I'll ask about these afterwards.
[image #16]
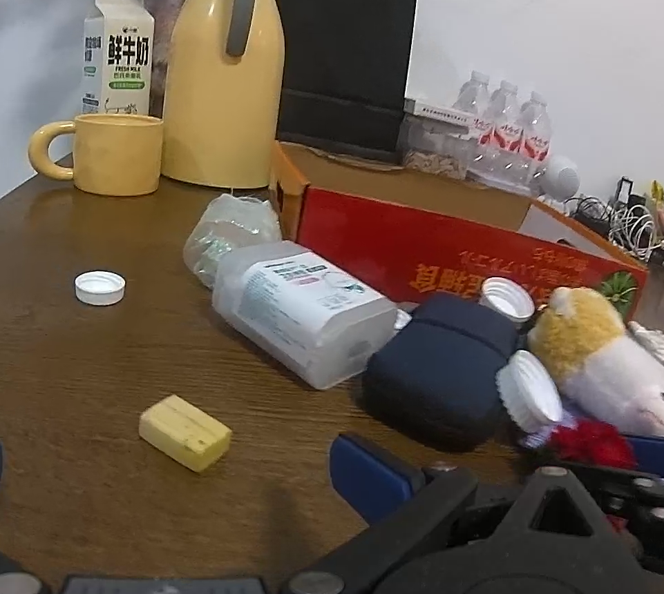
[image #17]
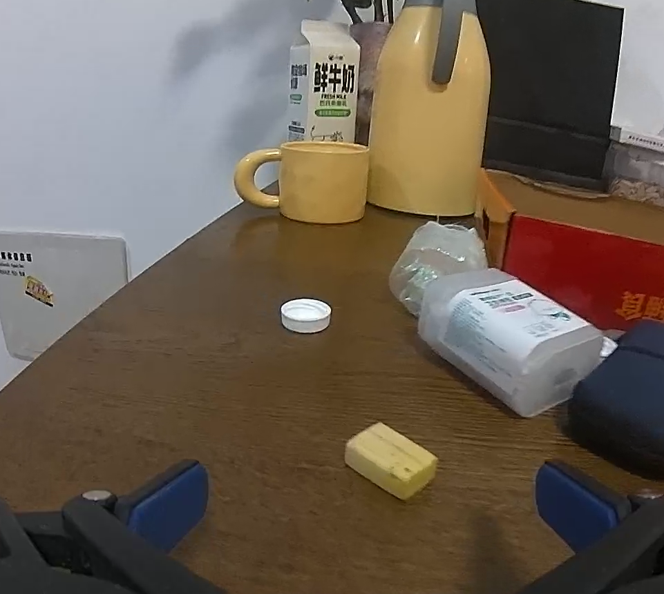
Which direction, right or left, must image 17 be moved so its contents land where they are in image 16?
left

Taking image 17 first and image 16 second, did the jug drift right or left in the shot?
left

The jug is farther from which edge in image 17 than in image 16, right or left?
left

